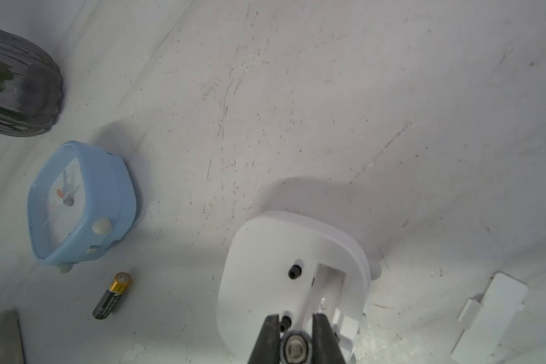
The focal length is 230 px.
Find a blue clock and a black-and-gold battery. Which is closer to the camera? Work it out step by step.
Blue clock: pixel (94, 218), depth ≈ 18.2 cm
Black-and-gold battery: pixel (121, 282), depth ≈ 21.6 cm
Compare the depths: 18.2 < 21.6
Closer: blue clock
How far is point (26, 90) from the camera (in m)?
0.233
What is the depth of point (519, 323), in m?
0.131
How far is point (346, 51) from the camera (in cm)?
16.5
